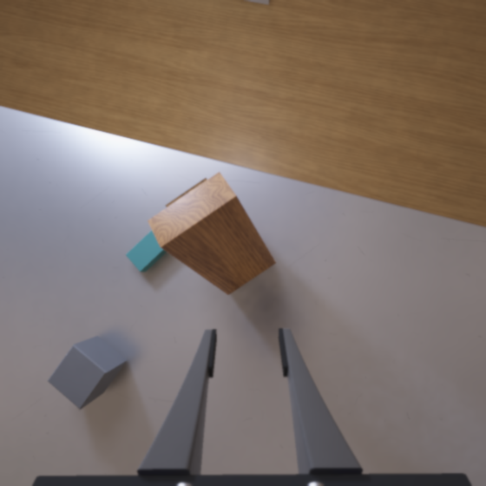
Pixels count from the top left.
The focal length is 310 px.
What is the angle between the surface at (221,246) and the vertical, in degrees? Approx. 21 deg
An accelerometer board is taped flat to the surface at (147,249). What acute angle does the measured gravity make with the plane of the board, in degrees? Approx. 90 deg
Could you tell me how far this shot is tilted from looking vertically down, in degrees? Approx. 8 deg
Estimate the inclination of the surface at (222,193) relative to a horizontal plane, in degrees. Approx. 21 deg
